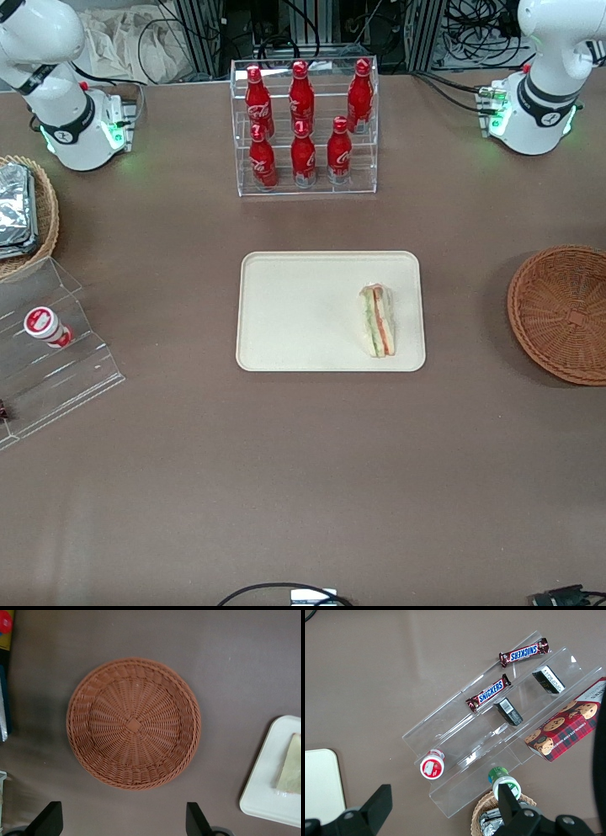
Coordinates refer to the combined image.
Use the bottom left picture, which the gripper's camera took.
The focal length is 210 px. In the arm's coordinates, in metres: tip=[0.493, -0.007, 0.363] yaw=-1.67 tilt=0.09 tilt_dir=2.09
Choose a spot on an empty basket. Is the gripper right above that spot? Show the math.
Empty basket: at (133, 724)
Spot straight below the gripper: (146, 727)
Error right in the picture ≈ -0.029 m
Error up in the picture ≈ 0.009 m
Picture right, in the arm's axes = (cos(yaw), sin(yaw)) = (cos(-1.67), sin(-1.67)) = (-0.099, -0.995)
Picture up, in the arm's axes = (-sin(yaw), cos(yaw)) = (0.995, -0.099)
Move = error right × picture right + error up × picture up = -0.029 × (-0.099, -0.995) + 0.009 × (0.995, -0.099) = (0.012, 0.028) m
Goal = tip + move = (0.493, -0.007) + (0.012, 0.028) = (0.505, 0.021) m
Distance to move = √(0.012² + 0.028²) = 0.030 m
Lined up (within 0.02 m)? 0.030 ≥ 0.02, so no
